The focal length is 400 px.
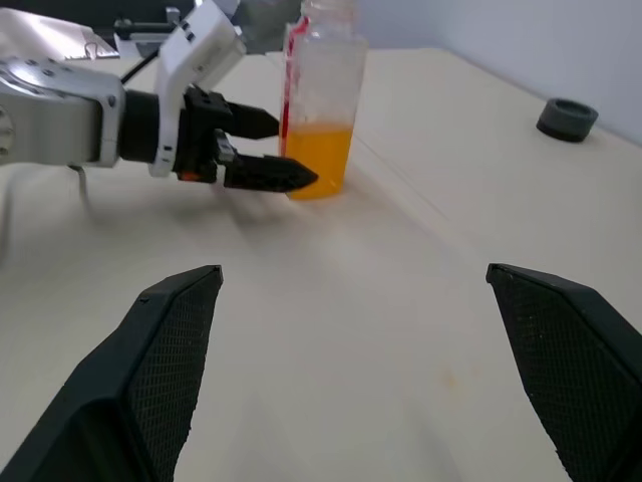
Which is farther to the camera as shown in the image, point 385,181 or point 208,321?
point 385,181

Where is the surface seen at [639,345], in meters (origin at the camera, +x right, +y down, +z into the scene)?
(0.052, 0.017, 0.063)

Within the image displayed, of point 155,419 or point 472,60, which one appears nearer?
point 155,419

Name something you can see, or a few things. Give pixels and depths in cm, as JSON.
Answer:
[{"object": "bottle", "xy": [324, 100], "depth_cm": 29.4}]

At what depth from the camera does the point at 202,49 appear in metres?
0.238

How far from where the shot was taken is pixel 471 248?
0.317m

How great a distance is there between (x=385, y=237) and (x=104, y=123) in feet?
0.699

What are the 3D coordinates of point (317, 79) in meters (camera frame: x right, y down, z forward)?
(0.001, -0.117, 0.282)

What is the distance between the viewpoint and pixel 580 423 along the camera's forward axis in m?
0.069

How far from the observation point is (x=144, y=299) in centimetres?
7.5

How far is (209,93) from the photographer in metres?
0.279

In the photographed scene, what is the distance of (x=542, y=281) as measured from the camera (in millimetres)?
82

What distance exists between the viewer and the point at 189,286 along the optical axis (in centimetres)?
8.3

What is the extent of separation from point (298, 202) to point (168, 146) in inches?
4.64

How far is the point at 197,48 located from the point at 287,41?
0.218ft

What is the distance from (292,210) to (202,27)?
147mm

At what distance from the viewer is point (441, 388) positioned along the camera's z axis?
0.724 feet

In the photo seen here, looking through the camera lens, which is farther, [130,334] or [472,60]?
[472,60]
